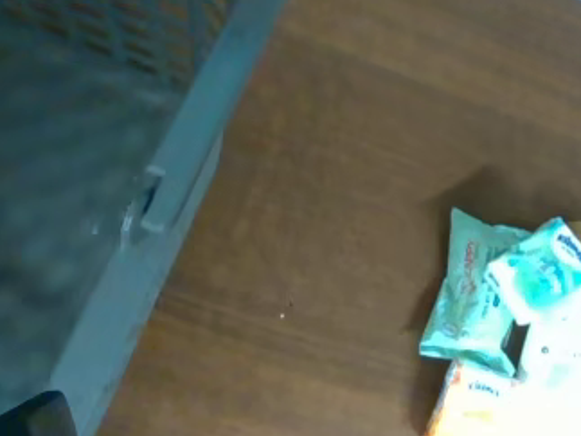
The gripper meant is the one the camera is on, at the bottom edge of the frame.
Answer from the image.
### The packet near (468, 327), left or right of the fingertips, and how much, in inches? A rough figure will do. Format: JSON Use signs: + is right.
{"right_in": 3}

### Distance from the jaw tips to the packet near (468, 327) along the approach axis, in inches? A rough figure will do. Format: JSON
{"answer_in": 12}

